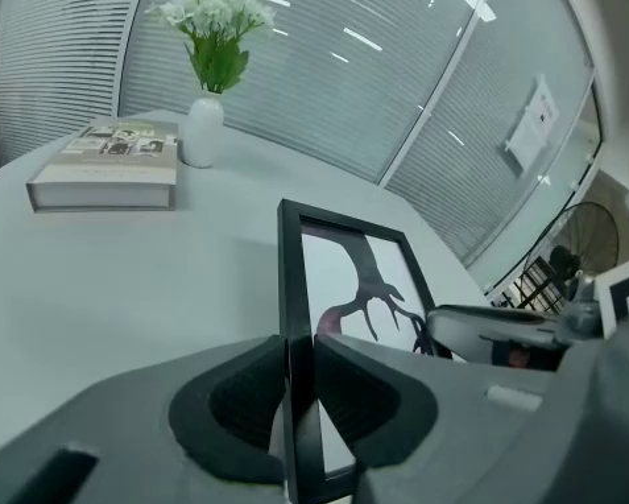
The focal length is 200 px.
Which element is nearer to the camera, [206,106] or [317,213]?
[317,213]

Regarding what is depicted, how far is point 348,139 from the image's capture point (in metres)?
0.662

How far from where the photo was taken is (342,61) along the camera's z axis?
480 mm

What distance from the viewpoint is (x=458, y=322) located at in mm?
124

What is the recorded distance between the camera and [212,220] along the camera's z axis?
221 millimetres

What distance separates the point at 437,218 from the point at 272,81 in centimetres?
99.8

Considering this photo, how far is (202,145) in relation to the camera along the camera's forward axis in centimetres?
26.9

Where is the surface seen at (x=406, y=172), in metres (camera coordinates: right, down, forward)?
(0.401, -0.338, 0.783)

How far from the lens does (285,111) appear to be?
56.8cm

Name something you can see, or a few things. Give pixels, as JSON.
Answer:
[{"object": "thick book", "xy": [108, 165]}]

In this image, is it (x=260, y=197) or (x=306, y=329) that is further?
(x=260, y=197)

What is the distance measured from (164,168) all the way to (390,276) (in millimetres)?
277

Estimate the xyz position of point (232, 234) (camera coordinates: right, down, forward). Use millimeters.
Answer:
(-96, -20, 221)

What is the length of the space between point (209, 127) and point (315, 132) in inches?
18.58

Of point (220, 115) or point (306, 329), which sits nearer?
point (306, 329)

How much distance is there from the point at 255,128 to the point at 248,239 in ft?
1.833

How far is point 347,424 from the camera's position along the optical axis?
0.263 ft

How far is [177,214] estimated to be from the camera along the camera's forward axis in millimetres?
201
